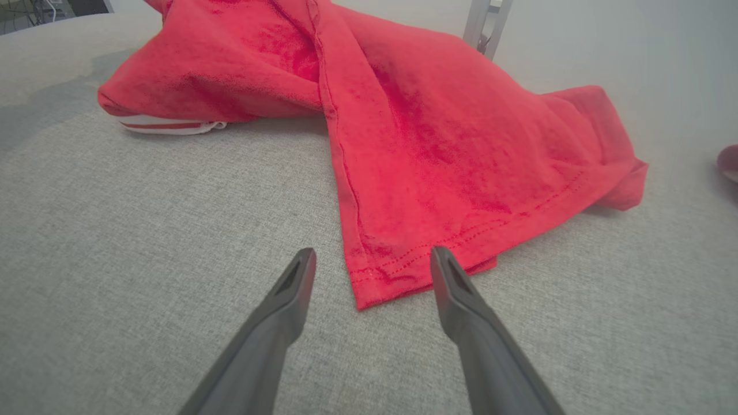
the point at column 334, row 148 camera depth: 15 cm
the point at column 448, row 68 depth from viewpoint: 17 cm
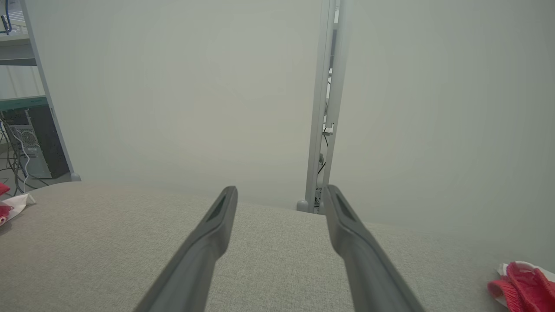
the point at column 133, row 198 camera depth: 43 cm
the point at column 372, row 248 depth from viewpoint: 7 cm
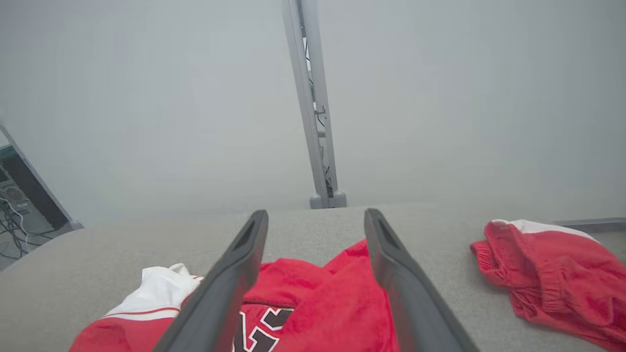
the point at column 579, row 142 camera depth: 57 cm
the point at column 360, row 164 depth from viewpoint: 69 cm
